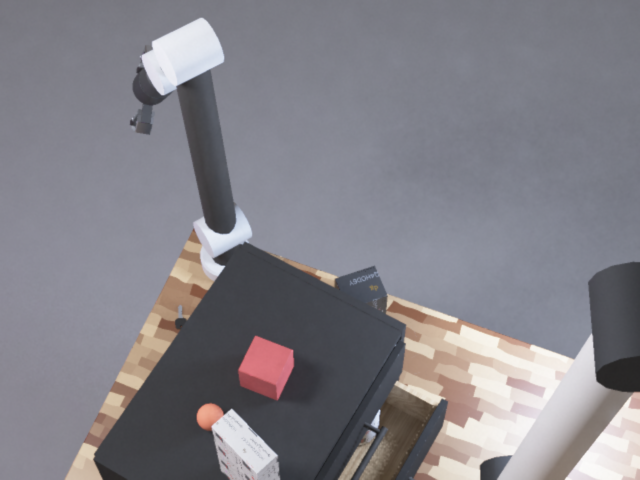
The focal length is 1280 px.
Looking through the camera, the ball at (209, 416) is about 1.8 metres away.
Of the box at (243, 451) and the surface at (415, 397), the camera is farther from the surface at (415, 397).
The cube at (266, 368) appears at a camera distance of 1.8 metres.
Taking depth into account, the box at (243, 451) and the cube at (266, 368) are 0.2 metres apart.
The camera's distance to the surface at (599, 249) comes out to 3.2 metres.
